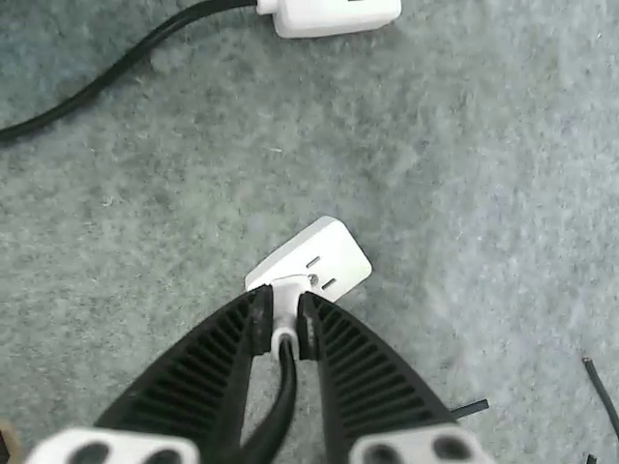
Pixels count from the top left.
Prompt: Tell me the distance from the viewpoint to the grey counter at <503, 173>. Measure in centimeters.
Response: about 22.7 centimetres

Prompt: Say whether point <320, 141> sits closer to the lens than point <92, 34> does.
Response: no

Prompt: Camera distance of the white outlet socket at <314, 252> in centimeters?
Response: about 18.4 centimetres

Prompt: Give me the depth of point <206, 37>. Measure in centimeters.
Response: about 17.2 centimetres

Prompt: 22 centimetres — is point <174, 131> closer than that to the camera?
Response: yes

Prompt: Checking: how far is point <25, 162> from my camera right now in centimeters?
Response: about 16.0 centimetres

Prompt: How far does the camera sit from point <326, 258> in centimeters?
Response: about 18.6 centimetres

